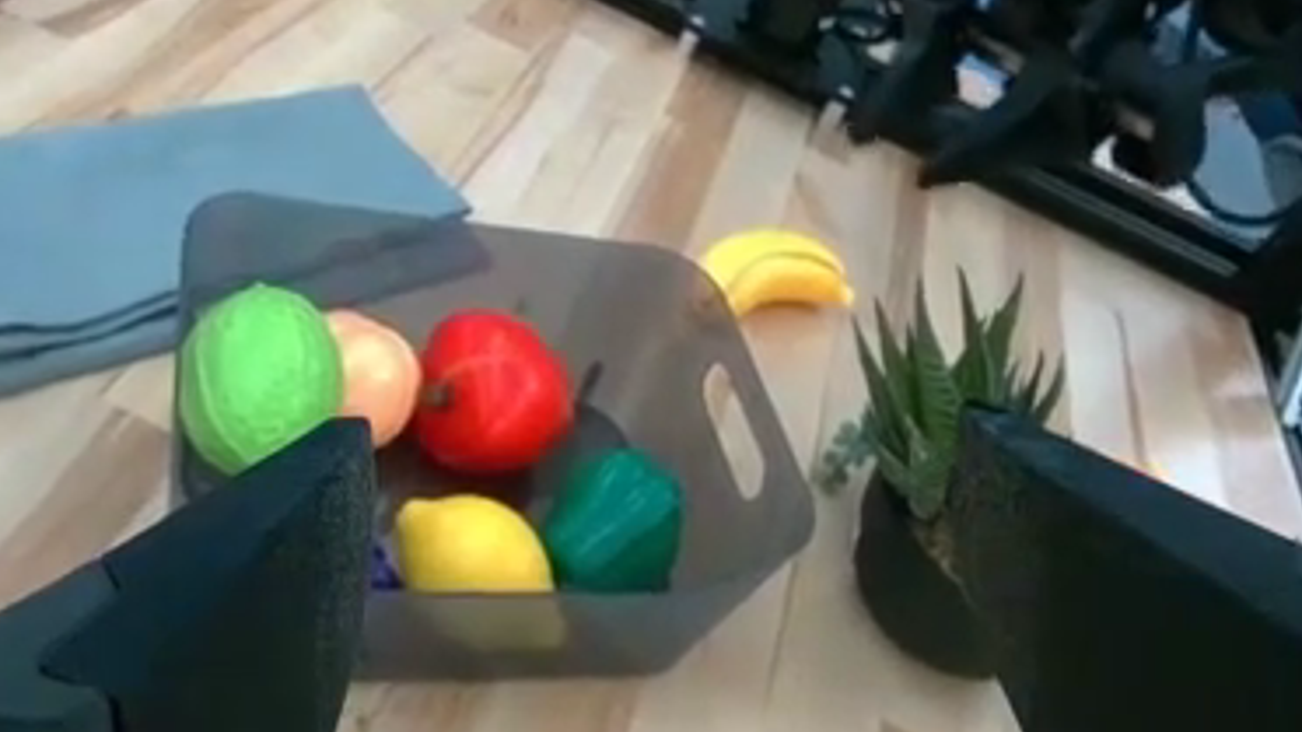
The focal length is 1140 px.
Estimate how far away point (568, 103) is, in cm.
65.7
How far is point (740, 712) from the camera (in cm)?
39.0
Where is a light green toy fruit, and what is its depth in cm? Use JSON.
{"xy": [264, 373], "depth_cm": 32.9}
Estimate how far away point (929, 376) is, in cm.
40.6
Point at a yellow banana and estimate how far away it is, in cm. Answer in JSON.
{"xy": [768, 267], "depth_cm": 55.0}
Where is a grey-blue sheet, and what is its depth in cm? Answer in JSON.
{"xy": [15, 232], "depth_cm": 42.3}
